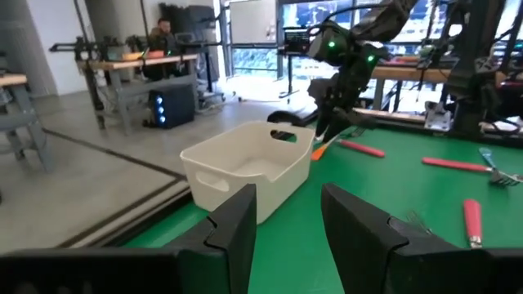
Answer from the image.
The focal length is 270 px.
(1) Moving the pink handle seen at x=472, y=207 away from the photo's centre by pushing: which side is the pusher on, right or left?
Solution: left
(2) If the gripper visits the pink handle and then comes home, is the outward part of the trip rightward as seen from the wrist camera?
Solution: yes
